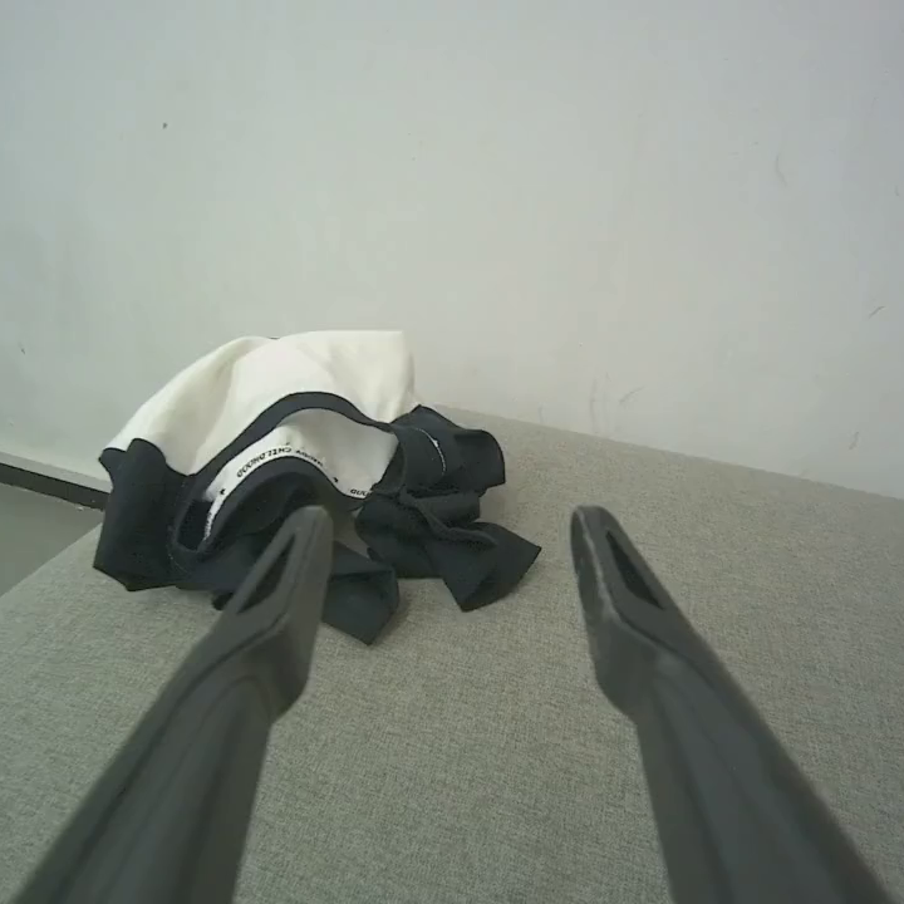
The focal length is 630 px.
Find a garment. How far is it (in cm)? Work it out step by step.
Location: (284, 428)
Opposite edges: (113, 487), (489, 487)
Size in pixels = 489 − 113 = 376 px
Real size ≈ 19.5 cm
Depth = focal length × real size ÷ size in pixels = 630 × 19.5 ÷ 376 = 32.7 cm
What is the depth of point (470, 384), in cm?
72.1
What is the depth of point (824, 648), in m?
0.309
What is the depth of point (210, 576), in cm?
31.0
